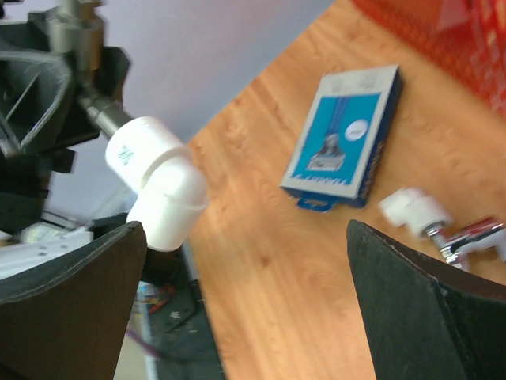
Quick one: lateral offset from the jaws to the blue-and-white box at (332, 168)?
(A) left 11.4 cm (B) right 11.4 cm
Answer: (B)
how far ahead of the gripper tips is the blue-and-white box along its axis
(A) 21.4 cm (B) 15.0 cm
Answer: (A)
